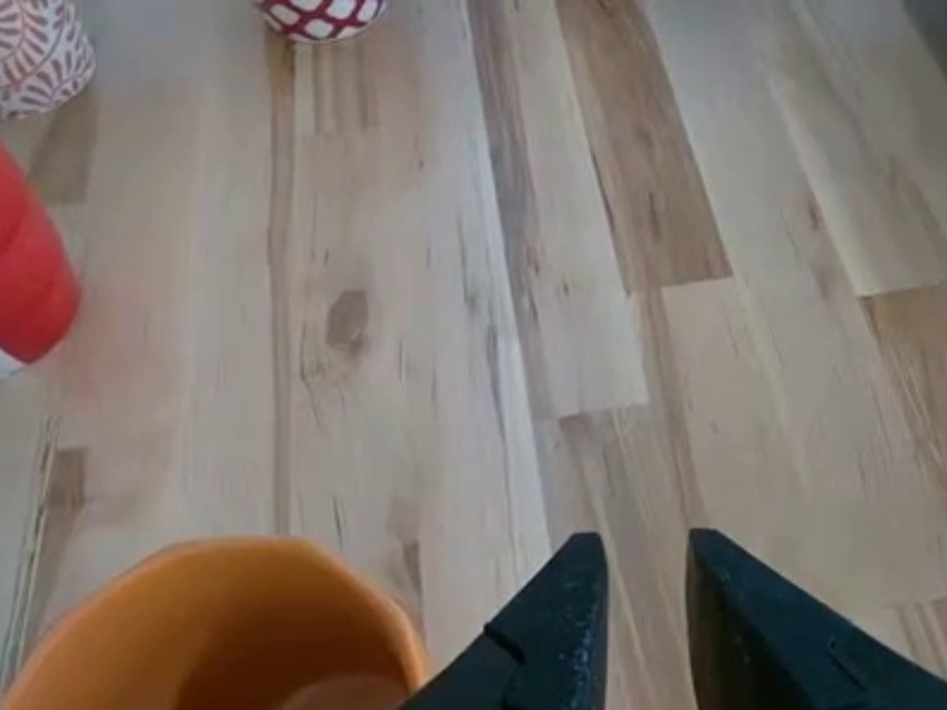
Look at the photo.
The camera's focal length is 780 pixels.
1. Does the ray from the fingers go within 50 mm of the round coffee mug at pixel <237, 634>? True or false?
False.
2. For this image, determine the depth of the round coffee mug at pixel <237, 634>. A rough figure will do. Tell me briefly.
195 mm, roughly.
3. distance left right from fingers to the patterned white mug at pixel <10, 46>? A rough figure will do. Answer in a sentence.
It comes to 260 mm to the left.
4. The patterned white mug at pixel <10, 46>: how far in front of the fingers, along the direction the hand points? A rough figure will do. Tell me briefly.
Around 282 mm to go.
5. Tell me the up/down offset of the patterned white mug at pixel <10, 46> relative to the end effector's line of sight in the wrist image. A rough figure will do. Tell me briefly.
95 mm up relative to the gripper axis.
